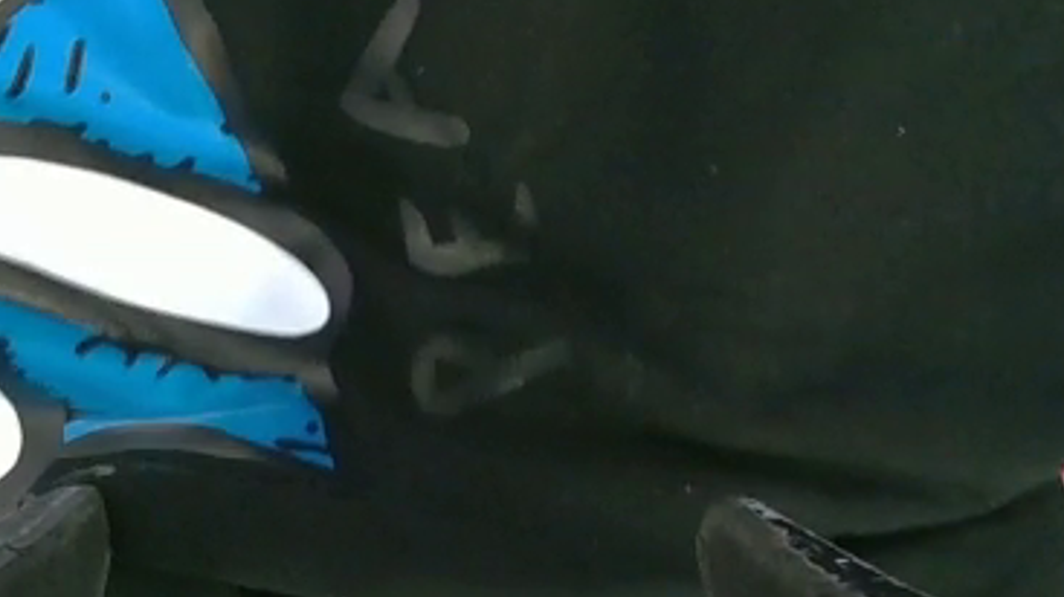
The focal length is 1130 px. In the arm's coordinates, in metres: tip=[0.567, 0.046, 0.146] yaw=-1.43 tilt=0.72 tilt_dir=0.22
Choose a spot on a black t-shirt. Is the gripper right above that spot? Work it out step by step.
Black t-shirt: pixel (737, 82)
Going straight down, the gripper lands at: (422, 449)
Gap right in the image ≈ 0.049 m
Gap up in the image ≈ 0.062 m
Image right, in the arm's axes = (cos(yaw), sin(yaw)) = (cos(-1.43), sin(-1.43)) = (0.140, -0.990)
Image up, in the arm's axes = (-sin(yaw), cos(yaw)) = (0.990, 0.140)
Move = gap right × image right + gap up × image up = 0.049 × (0.140, -0.990) + 0.062 × (0.990, 0.140) = (0.068, -0.040) m
Target = tip + move = (0.567, 0.046) + (0.068, -0.040) = (0.635, 0.006) m
Length of the move = √(0.068² + (-0.040)²) = 0.079 m
Lined up (within 0.02 m)? 0.079 ≥ 0.02, so no
